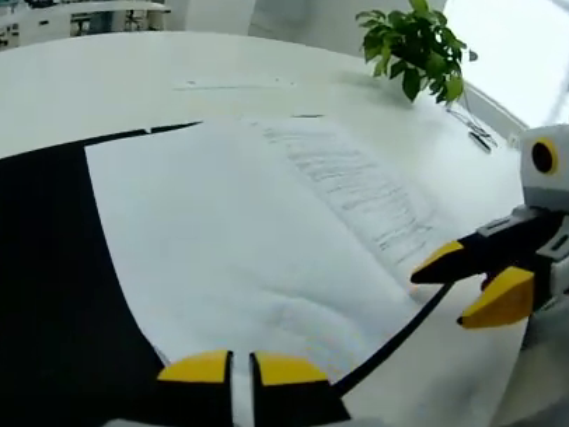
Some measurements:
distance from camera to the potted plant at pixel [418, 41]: 71.7 cm
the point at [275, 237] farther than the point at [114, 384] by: 11.2 cm
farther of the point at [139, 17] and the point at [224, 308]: The point at [139, 17]
